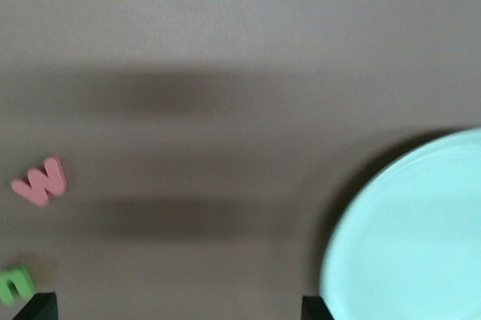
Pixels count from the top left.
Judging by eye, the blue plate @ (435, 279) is 30.2 centimetres from the camera.
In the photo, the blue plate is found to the right of the gripper.
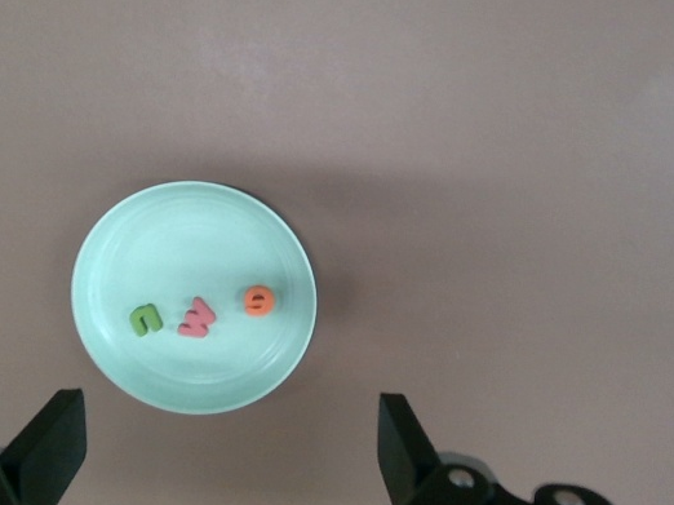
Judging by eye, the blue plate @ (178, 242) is 41.6 centimetres from the camera.
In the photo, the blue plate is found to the left of the gripper.
